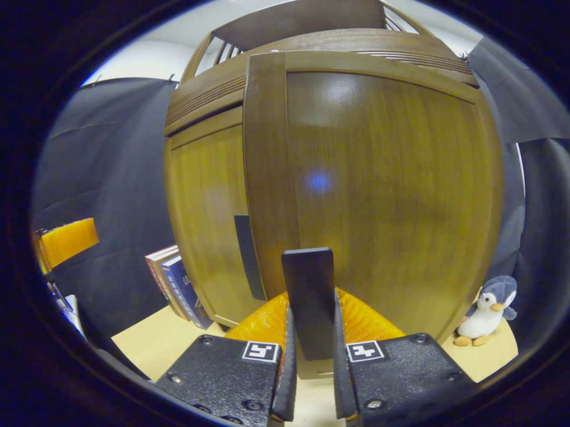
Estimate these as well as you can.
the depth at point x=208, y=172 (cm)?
27.3 centimetres
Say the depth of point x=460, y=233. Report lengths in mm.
143 millimetres
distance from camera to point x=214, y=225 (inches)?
11.6 inches
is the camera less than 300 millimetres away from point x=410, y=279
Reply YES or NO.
YES
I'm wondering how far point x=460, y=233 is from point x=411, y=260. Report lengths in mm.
71 millimetres
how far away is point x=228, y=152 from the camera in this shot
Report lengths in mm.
249 millimetres
